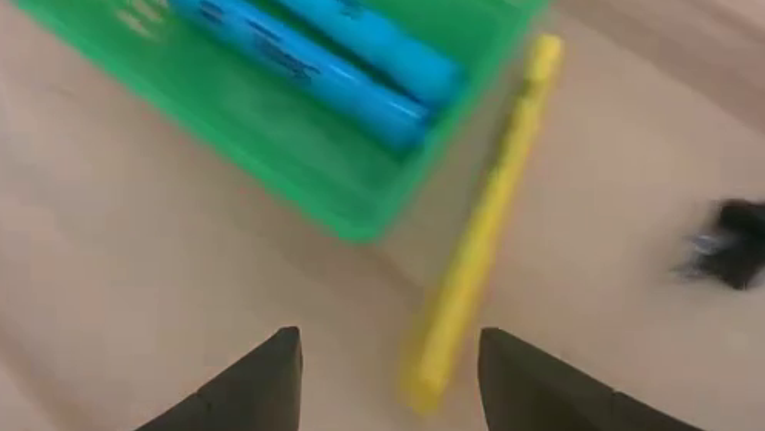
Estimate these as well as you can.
Suppose someone at the camera is told the blue marker seen at (287, 53) is leftward of the yellow marker seen at (451, 307). Were they told the truth?
Answer: Yes.
Suppose an object were set at the exact midpoint of the blue marker seen at (287, 53) and the yellow marker seen at (451, 307). Would it show up left of the blue marker seen at (287, 53) in the image?
Answer: No.
